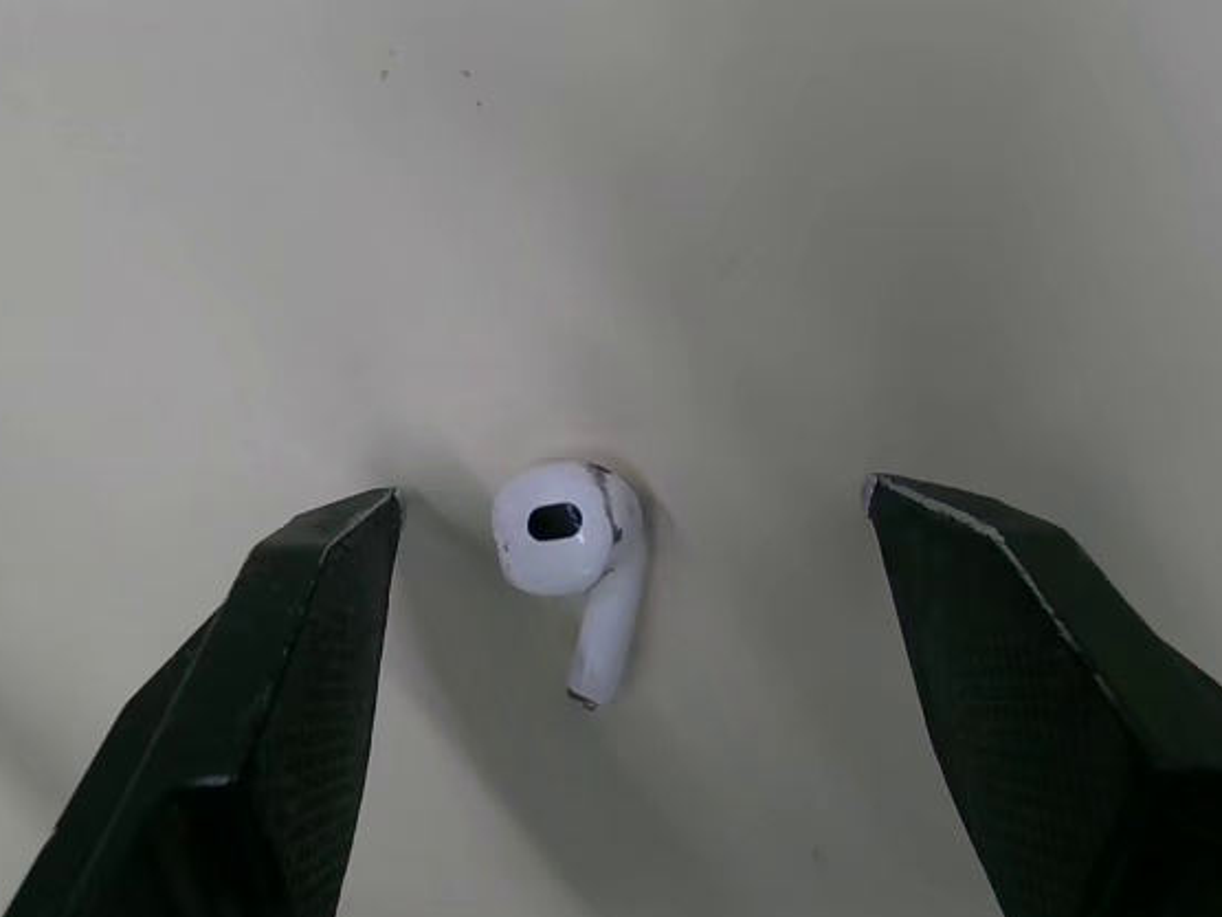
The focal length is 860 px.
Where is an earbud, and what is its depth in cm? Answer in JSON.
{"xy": [568, 520], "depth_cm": 10.1}
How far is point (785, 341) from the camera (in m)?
0.10
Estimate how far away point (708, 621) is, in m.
0.11
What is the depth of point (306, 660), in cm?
6.9
